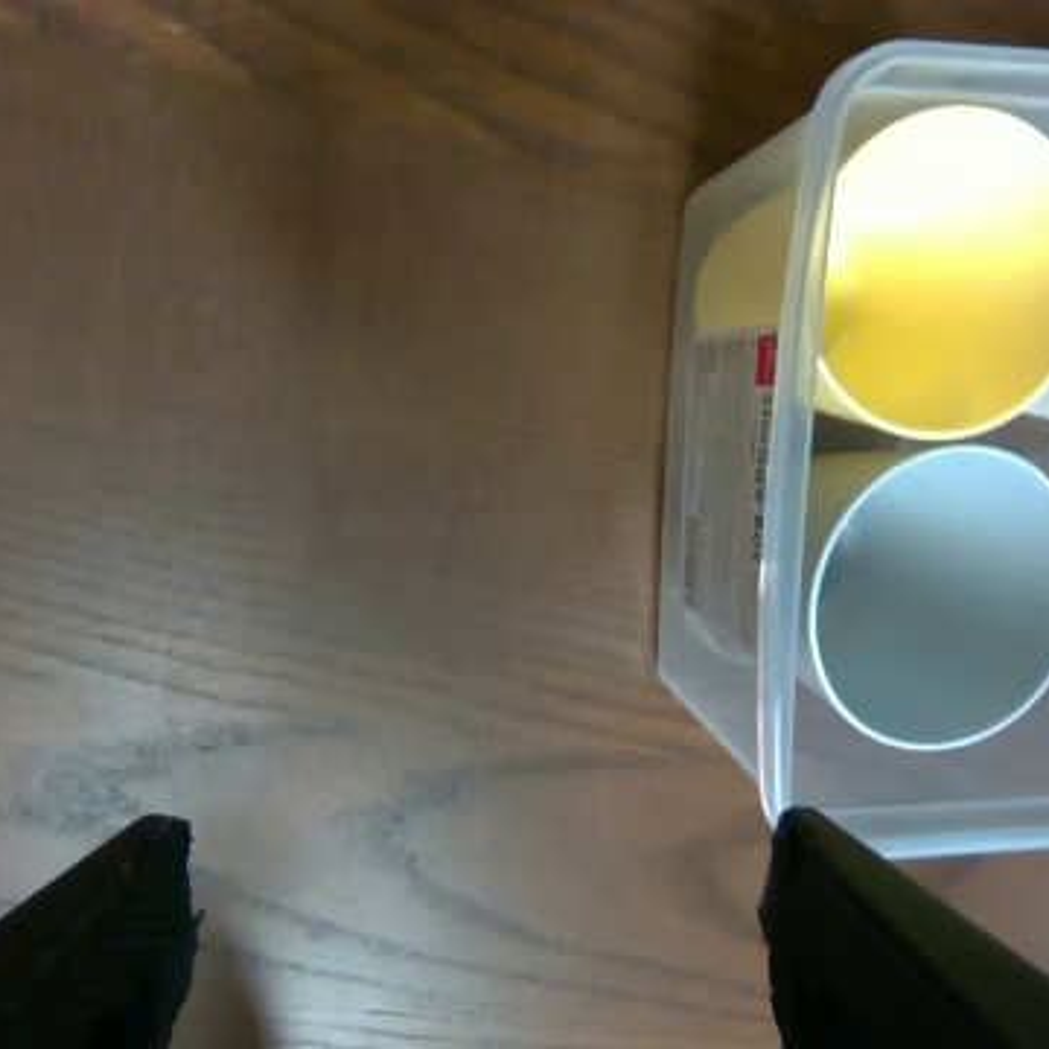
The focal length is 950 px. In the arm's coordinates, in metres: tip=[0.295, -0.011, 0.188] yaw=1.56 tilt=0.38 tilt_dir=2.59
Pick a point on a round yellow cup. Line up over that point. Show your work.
Round yellow cup: at (960, 243)
Spot straight below the gripper: (325, 553)
Offset right in the image ≈ 0.166 m
Offset up in the image ≈ 0.091 m
Image right, in the arm's axes = (cos(yaw), sin(yaw)) = (cos(1.56), sin(1.56)) = (0.011, 1.000)
Image up, in the arm's axes = (-sin(yaw), cos(yaw)) = (-1.000, 0.011)
Move = offset right × image right + offset up × image up = 0.166 × (0.011, 1.000) + 0.091 × (-1.000, 0.011) = (-0.089, 0.167) m
Goal = tip + move = (0.295, -0.011) + (-0.089, 0.167) = (0.206, 0.156) m
Length of the move = √((-0.089)² + 0.167²) = 0.189 m
Lined up already (within 0.02 m)? 0.189 ≥ 0.02, so no
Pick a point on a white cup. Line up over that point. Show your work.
White cup: at (939, 555)
Spot straight below the gripper: (325, 553)
Offset right in the image ≈ 0.173 m
Offset up in the image ≈ 0.005 m
Image right, in the arm's axes = (cos(yaw), sin(yaw)) = (cos(1.56), sin(1.56)) = (0.011, 1.000)
Image up, in the arm's axes = (-sin(yaw), cos(yaw)) = (-1.000, 0.011)
Move = offset right × image right + offset up × image up = 0.173 × (0.011, 1.000) + 0.005 × (-1.000, 0.011) = (-0.003, 0.173) m
Goal = tip + move = (0.295, -0.011) + (-0.003, 0.173) = (0.292, 0.162) m
Length of the move = √((-0.003)² + 0.173²) = 0.173 m
Lined up already (within 0.02 m)? 0.173 ≥ 0.02, so no
